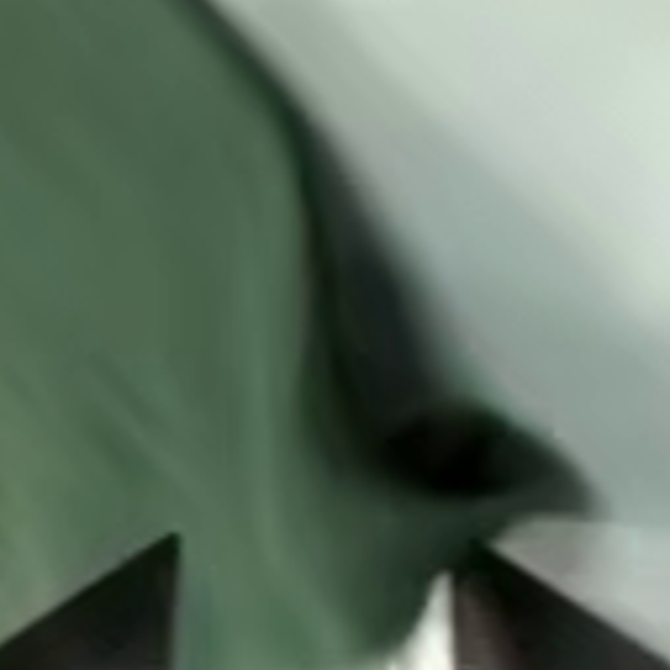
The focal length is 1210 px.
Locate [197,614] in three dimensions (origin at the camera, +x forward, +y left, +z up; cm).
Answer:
(22.3, 2.5, -5.2)

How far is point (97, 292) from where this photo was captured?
0.653ft

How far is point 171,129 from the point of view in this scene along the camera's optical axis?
0.170 metres

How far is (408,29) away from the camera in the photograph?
0.138 metres

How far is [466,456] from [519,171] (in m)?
0.047

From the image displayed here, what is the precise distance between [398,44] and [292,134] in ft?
0.075

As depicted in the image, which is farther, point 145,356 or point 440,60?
point 145,356

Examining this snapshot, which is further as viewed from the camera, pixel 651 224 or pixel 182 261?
pixel 182 261

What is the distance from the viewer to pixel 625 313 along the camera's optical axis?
0.140m

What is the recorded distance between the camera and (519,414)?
158 millimetres

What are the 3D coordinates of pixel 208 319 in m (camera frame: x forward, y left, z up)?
(0.185, 0.019, 0.002)

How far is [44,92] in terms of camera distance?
0.602 ft

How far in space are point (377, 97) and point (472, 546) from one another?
6.9cm

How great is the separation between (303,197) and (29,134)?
0.054 meters

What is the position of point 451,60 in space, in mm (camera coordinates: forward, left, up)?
(137, -13, 31)

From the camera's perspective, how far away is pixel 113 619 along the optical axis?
6.15 inches

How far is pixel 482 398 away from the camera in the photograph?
0.527 ft

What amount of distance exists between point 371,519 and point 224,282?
4.2cm

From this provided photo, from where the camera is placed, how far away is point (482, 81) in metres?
0.136
